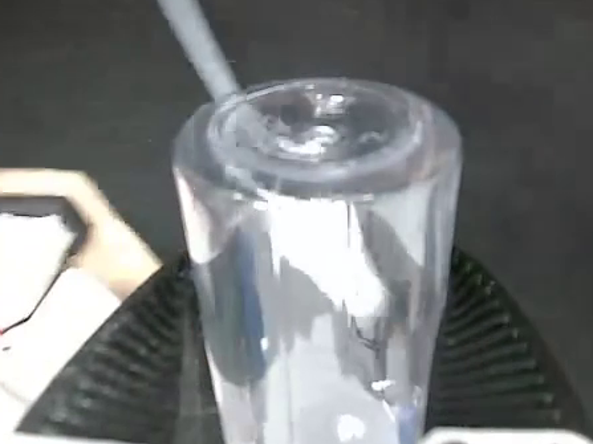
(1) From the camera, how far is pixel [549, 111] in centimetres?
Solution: 16.4cm
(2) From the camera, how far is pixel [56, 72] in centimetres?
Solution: 16.7cm
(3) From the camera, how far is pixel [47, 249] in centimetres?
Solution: 19.8cm
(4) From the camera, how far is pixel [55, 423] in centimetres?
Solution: 8.8cm
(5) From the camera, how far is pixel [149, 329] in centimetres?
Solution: 10.8cm
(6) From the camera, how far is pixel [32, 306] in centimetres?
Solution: 20.7cm
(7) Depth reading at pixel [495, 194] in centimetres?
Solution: 17.8cm
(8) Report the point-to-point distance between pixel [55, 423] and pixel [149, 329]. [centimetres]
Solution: 2.3cm
